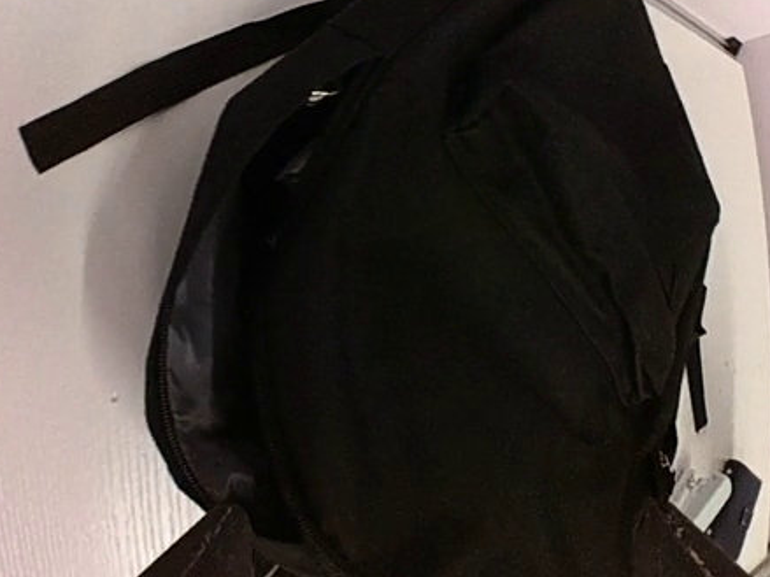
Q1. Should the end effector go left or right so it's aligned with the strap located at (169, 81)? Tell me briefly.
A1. Going by the photo, left.

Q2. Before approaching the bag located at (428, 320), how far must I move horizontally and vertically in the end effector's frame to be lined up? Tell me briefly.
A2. Move the gripper 1.1 cm left and 6.0 cm down.

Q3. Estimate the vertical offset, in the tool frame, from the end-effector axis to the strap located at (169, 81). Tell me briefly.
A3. Should be 3.6 cm up.

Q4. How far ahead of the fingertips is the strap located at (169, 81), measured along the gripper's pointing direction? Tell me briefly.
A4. Approximately 22.3 cm.

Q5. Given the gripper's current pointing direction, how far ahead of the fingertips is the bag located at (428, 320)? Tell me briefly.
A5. About 15.4 cm along the axis.

